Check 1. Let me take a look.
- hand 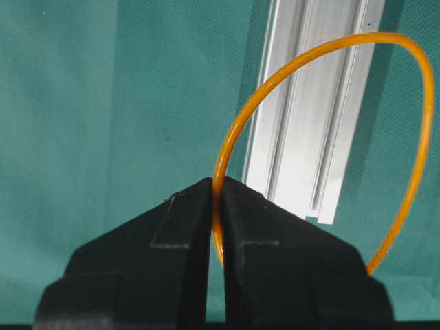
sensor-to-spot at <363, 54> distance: 25.7 centimetres.
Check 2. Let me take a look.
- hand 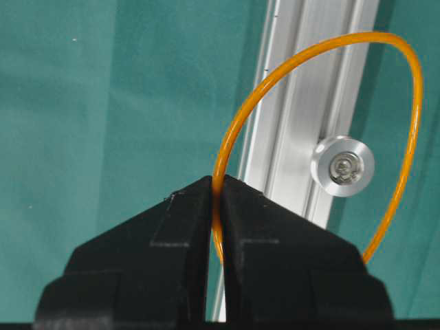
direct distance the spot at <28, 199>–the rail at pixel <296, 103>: 18.8 centimetres.
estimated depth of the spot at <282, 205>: 28.9 centimetres.
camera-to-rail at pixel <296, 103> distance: 27.2 centimetres.
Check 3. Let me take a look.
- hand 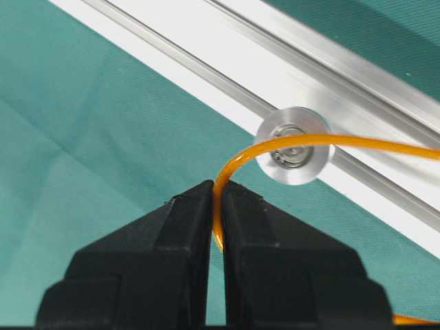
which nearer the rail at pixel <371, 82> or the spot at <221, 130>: The rail at pixel <371, 82>.
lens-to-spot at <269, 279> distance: 7.5 centimetres.
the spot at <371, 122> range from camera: 21.8 centimetres.
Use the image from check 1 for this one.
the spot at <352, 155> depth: 31.0 centimetres.
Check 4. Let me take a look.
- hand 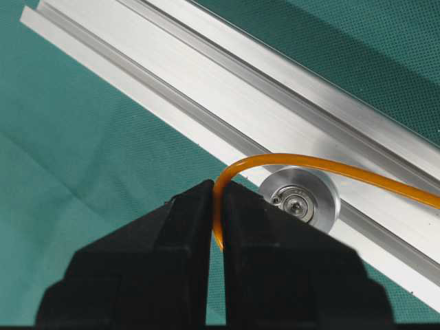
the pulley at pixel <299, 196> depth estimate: 17.2 centimetres.
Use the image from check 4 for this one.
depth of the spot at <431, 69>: 20.6 centimetres.
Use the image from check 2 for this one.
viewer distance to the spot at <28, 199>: 30.2 centimetres.
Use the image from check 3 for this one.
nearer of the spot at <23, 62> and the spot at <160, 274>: The spot at <160, 274>.
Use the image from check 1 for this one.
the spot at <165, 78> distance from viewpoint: 28.7 centimetres.
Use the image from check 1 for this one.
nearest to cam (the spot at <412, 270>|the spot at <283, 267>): The spot at <283, 267>.
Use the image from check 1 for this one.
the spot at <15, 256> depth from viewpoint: 33.5 centimetres.
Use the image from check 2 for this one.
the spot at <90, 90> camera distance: 28.5 centimetres.
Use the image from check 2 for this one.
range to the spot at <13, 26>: 27.1 centimetres.
